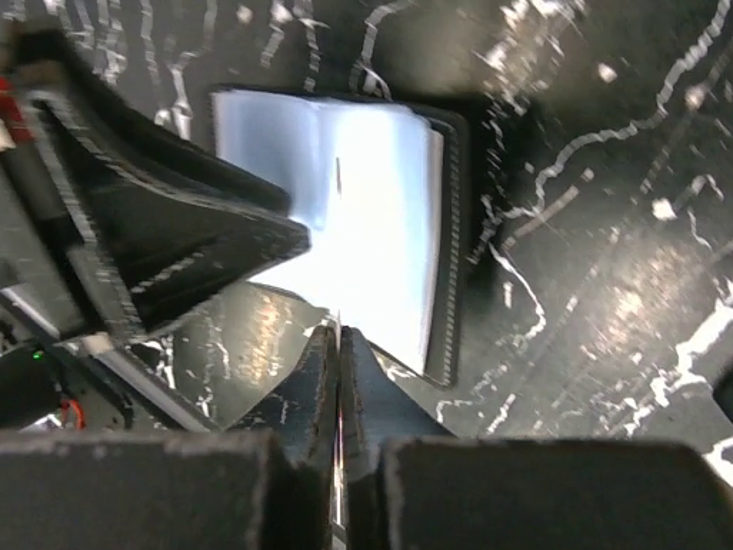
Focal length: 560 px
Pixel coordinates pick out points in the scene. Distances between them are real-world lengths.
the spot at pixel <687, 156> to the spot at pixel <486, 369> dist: 11.5 cm
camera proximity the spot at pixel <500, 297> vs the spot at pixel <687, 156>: the spot at pixel <687, 156>
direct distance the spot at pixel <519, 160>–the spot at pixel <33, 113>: 15.8 cm
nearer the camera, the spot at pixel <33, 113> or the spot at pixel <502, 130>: the spot at pixel <33, 113>
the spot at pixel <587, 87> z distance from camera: 18.5 cm
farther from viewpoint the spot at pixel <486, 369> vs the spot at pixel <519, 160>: the spot at pixel <486, 369>
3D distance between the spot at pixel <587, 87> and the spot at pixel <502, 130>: 3.2 cm
